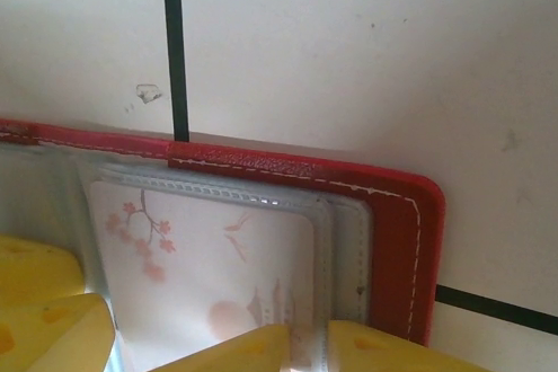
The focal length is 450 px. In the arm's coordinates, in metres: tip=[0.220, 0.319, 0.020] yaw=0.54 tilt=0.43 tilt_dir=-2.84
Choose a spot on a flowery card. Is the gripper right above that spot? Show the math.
Flowery card: pixel (210, 256)
Spot straight below the gripper: (309, 346)
Error right in the image ≈ -0.022 m
Error up in the image ≈ 0.018 m
Image right, in the arm's axes = (cos(yaw), sin(yaw)) = (cos(0.54), sin(0.54)) = (0.858, 0.514)
Image up, in the arm's axes = (-sin(yaw), cos(yaw)) = (-0.514, 0.858)
Move = error right · image right + error up · image up = -0.022 · (0.858, 0.514) + 0.018 · (-0.514, 0.858) = (-0.028, 0.004) m
New position = tip + move = (0.220, 0.319) + (-0.028, 0.004) = (0.192, 0.323) m
Length of the move = √((-0.028)² + 0.004²) = 0.028 m
Lined up (within 0.02 m)? 0.028 ≥ 0.02, so no
